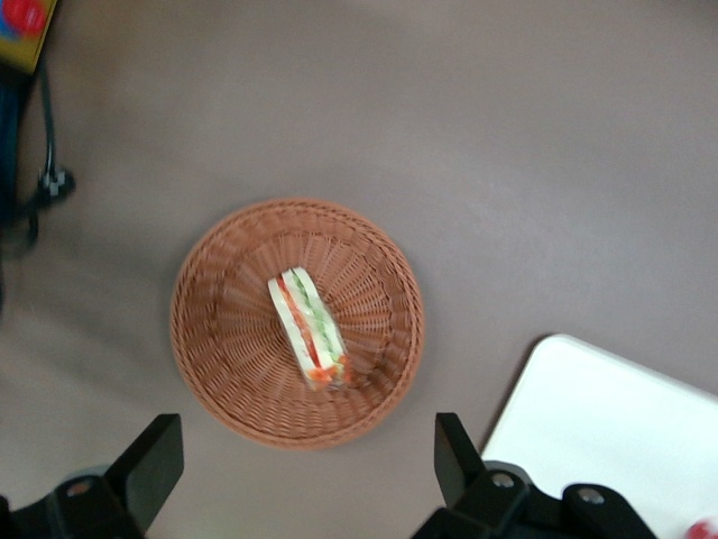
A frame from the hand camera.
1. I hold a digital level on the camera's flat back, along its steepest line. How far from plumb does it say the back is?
about 85 degrees
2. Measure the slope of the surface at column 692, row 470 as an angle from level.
about 0 degrees
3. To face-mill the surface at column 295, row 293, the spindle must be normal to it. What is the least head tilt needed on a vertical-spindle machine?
about 51 degrees
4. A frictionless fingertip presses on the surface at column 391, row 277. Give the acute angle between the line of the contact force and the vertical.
about 60 degrees
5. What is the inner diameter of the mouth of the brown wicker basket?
about 10.7 inches
